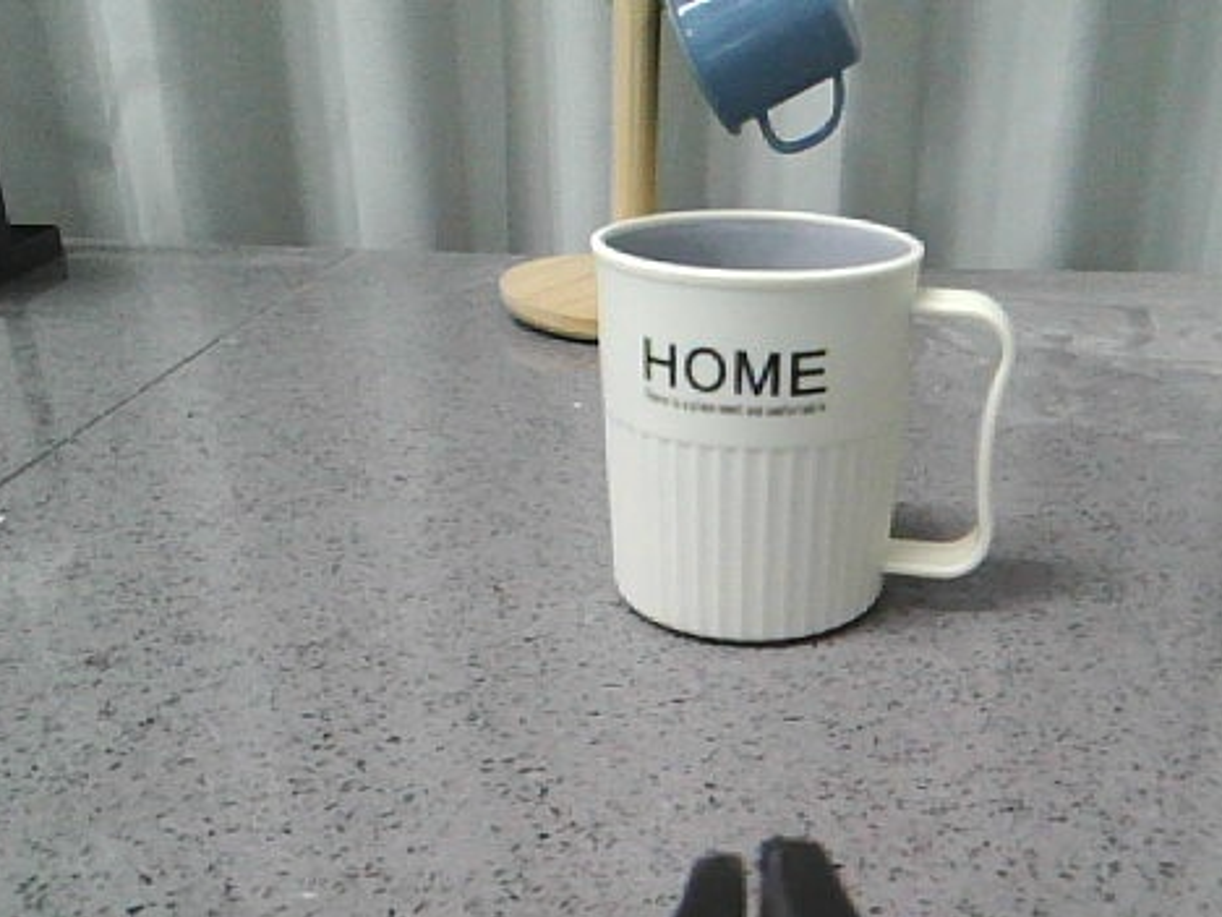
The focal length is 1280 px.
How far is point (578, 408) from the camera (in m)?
0.505
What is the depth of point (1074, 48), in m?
0.723
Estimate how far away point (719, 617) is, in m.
0.333
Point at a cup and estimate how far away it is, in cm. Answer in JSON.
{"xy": [763, 416], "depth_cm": 30.6}
